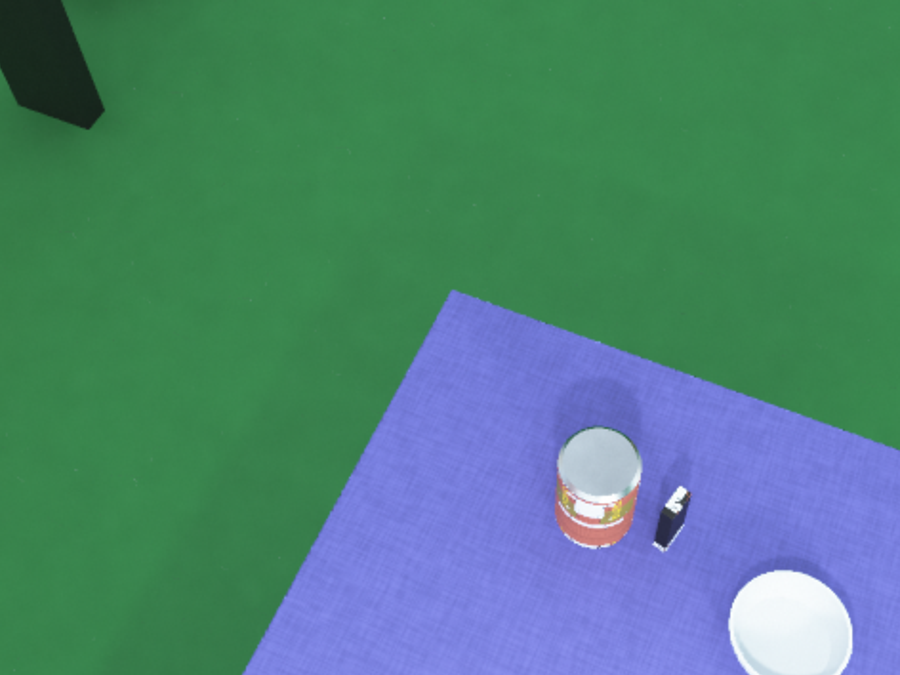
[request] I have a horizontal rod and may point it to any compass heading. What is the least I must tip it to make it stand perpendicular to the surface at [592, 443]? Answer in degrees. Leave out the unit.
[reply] 90
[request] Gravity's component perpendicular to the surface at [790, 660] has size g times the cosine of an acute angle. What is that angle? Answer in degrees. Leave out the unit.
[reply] 0
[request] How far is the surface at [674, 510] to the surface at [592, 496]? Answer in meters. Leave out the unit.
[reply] 0.08
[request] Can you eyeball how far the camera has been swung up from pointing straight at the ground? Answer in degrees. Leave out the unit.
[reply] 31
